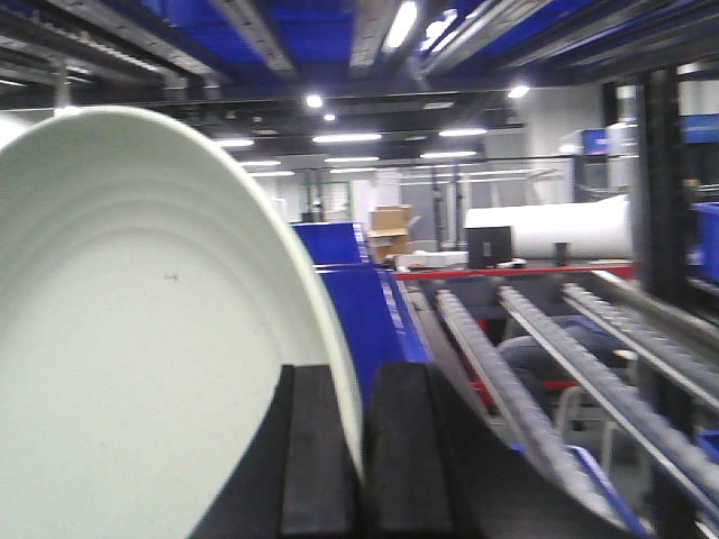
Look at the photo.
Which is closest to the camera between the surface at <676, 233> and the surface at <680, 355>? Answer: surface at <680, 355>
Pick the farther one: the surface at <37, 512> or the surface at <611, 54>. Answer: surface at <611, 54>
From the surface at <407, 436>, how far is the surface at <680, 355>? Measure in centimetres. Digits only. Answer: 96.7
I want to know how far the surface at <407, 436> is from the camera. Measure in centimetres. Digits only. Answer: 8.9
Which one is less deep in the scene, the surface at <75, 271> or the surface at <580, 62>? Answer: surface at <75, 271>
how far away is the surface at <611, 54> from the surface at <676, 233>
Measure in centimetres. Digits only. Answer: 35.2
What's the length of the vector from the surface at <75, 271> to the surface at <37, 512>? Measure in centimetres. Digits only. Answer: 8.4
